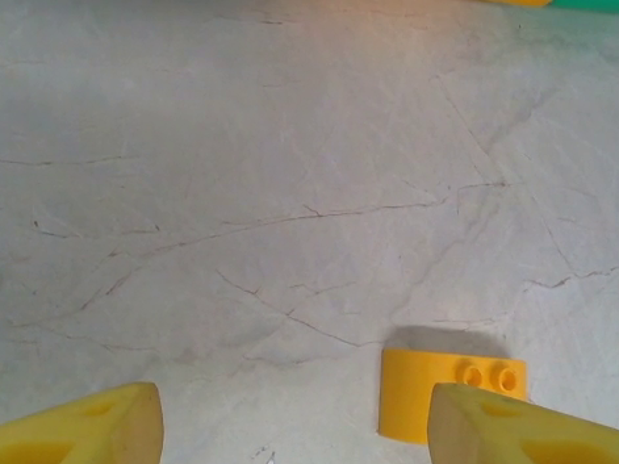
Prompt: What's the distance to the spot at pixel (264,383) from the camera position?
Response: 17.9cm

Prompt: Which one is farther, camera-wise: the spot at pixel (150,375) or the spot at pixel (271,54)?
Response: the spot at pixel (271,54)

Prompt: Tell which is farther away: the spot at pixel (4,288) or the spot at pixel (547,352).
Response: the spot at pixel (547,352)

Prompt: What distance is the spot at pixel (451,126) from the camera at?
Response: 23.4cm

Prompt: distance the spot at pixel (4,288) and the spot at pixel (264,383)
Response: 8.8cm

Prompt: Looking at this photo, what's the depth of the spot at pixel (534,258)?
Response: 24.0cm

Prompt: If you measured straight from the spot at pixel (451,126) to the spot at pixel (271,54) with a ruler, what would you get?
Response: 8.8cm

